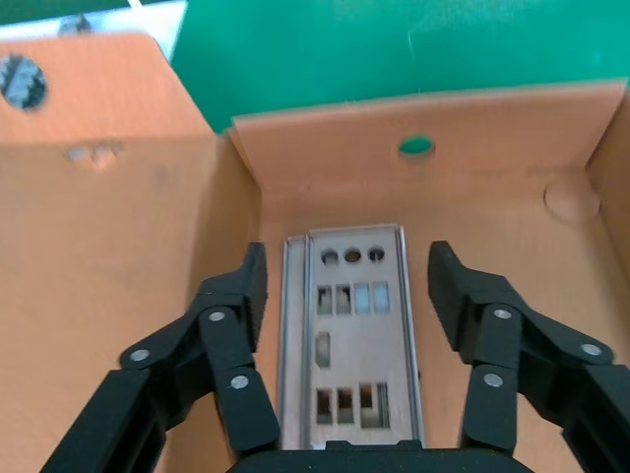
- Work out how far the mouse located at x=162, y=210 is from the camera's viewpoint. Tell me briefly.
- There isn't a mouse in this view.
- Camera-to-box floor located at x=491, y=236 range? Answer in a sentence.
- The box floor located at x=491, y=236 lies at roughly 20.7 cm from the camera.
